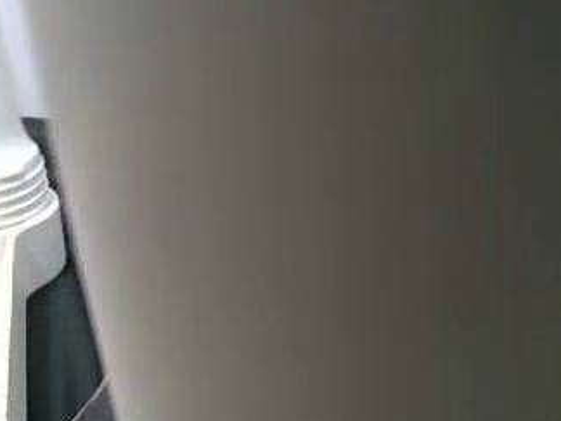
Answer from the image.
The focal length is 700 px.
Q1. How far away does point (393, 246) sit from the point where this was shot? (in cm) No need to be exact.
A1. 4 cm

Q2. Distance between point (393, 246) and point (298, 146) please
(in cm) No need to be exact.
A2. 1 cm

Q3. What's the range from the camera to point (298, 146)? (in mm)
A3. 43 mm

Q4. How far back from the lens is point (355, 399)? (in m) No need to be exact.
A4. 0.05 m

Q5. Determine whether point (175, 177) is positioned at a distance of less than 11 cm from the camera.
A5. yes

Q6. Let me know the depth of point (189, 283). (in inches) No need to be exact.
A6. 2 in

